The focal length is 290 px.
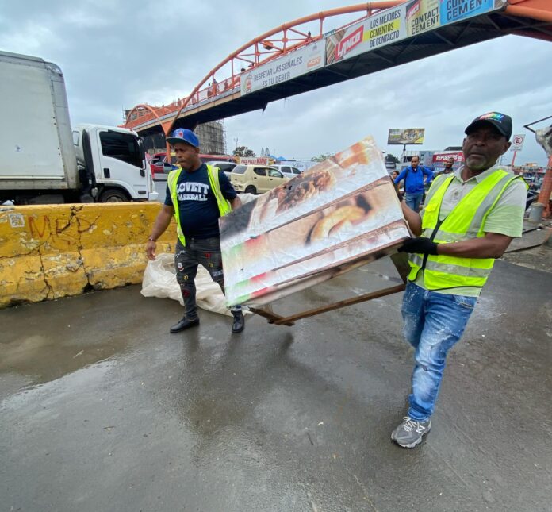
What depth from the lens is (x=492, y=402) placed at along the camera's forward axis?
6.85 feet

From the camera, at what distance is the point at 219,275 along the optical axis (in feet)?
9.12

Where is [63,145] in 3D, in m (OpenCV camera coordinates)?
(-4.53, -2.34, 6.18)

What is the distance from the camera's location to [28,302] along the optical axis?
3385 mm

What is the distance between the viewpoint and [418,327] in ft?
6.22

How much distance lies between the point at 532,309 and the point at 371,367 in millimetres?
2710

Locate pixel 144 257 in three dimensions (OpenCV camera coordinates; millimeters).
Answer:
(-1882, 23, 4164)

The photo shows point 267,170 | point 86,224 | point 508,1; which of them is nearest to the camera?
point 86,224

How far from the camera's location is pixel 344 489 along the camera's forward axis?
147 centimetres

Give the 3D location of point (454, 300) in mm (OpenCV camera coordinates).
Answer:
(970, 241, 1574)

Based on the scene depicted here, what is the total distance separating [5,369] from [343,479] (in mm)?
2671

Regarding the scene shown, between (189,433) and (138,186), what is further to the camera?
(138,186)

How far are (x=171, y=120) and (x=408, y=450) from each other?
3622cm

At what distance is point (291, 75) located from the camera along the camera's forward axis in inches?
634

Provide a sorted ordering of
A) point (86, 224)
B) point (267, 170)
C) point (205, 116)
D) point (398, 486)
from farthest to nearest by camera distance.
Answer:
point (205, 116) > point (267, 170) > point (86, 224) > point (398, 486)

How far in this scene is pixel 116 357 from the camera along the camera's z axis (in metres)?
2.53

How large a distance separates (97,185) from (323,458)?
7.86 metres

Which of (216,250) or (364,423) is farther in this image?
(216,250)

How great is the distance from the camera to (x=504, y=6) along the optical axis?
6613 millimetres

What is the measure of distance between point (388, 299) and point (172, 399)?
9.32 ft

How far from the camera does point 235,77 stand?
2198cm

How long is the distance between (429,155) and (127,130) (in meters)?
47.5

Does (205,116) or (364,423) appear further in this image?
(205,116)
